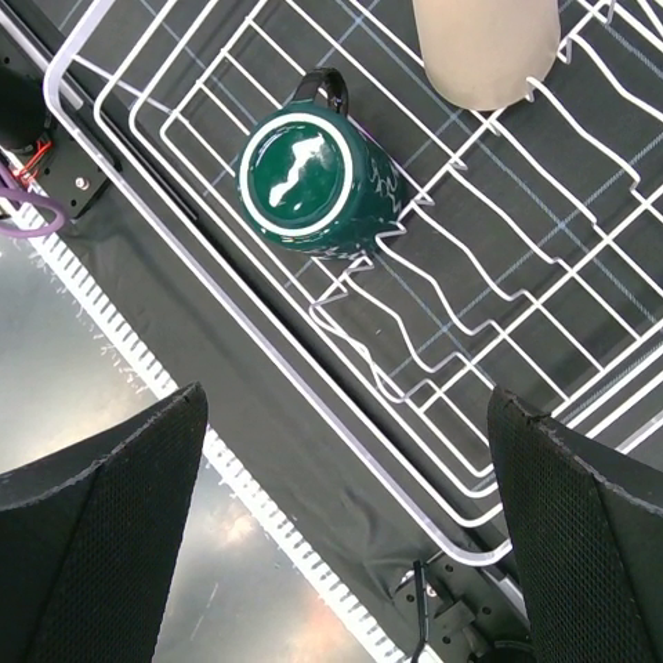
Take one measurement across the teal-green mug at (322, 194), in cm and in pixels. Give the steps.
True span ≈ 10.2 cm
Endpoints: (273, 113), (357, 253)
Apparent span = √((357 - 273)² + (253 - 113)²) = 163 px
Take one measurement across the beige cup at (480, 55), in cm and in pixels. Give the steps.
True span ≈ 8.1 cm
Endpoints: (423, 55), (554, 55)
Apparent span = 554 - 423 = 131 px
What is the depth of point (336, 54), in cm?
40.5
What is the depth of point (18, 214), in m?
0.495
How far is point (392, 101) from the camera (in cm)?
39.6
